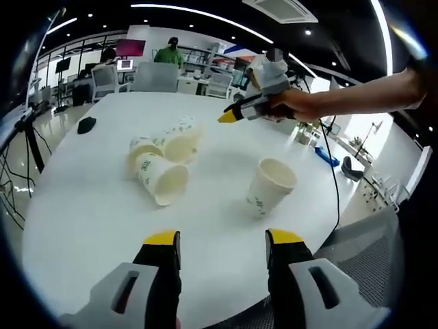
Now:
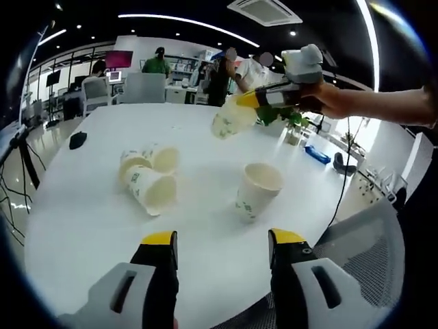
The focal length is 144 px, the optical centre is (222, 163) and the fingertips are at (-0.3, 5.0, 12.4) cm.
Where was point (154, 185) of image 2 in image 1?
[164, 174]
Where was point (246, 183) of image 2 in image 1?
[259, 178]
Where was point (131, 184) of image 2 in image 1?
[141, 172]
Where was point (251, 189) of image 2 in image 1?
[264, 185]
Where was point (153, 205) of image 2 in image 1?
[163, 194]
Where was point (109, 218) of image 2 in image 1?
[117, 205]
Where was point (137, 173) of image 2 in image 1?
[148, 161]
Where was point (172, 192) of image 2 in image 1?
[183, 182]
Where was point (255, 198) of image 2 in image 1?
[267, 194]
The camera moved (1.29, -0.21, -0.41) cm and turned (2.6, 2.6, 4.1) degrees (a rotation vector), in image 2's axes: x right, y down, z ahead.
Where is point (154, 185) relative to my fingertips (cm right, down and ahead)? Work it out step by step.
Match in image 1: (164, 174)
Lens distortion: small
Corrected for the turn = (164, 174) rotated by (-2.6, -2.6, -4.1) degrees = (157, 185)
Parallax in x = 157 - 154 = 3 px, too small to triangulate
Depth: about 19.9 cm
Right of the camera: about -10.4 cm
Down from the camera: about 3.4 cm
Offset = (right, down, depth) - fingertips = (-10.4, 3.4, 19.9) - (-0.3, 5.0, 12.4) = (-10.1, -1.6, 7.5) cm
If I closed now, would that point be between the fingertips? no
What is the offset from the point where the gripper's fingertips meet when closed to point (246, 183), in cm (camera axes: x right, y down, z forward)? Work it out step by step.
Match in image 1: (259, 178)
Lens distortion: small
Corrected for the turn = (259, 178) rotated by (-2.6, -2.6, -4.1) degrees = (253, 182)
Parallax in x = 253 - 246 = 7 px, too small to triangulate
Depth: about 21.2 cm
Right of the camera = (x - centre x) * depth / focal length = (246 - 222) * 21.2 / 144 = 3.5 cm
Down from the camera = (y - centre y) * depth / focal length = (183 - 163) * 21.2 / 144 = 2.9 cm
Offset = (right, down, depth) - fingertips = (3.5, 2.9, 21.2) - (-0.3, 5.0, 12.4) = (3.8, -2.1, 8.8) cm
If I closed now, would that point be between the fingertips? no
